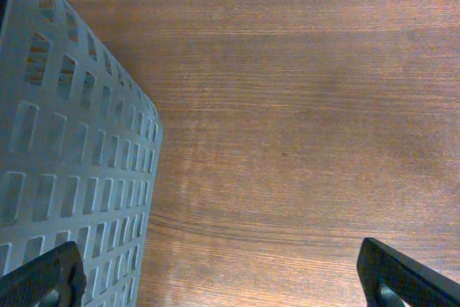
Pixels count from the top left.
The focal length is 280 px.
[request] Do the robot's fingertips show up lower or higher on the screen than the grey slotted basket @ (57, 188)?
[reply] Lower
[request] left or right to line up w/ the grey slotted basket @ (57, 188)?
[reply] Left
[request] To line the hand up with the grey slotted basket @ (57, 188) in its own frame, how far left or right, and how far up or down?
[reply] Left: 10.1 centimetres, down: 2.2 centimetres
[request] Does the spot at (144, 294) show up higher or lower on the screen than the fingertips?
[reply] Lower
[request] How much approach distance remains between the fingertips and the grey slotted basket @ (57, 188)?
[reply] 7.5 centimetres
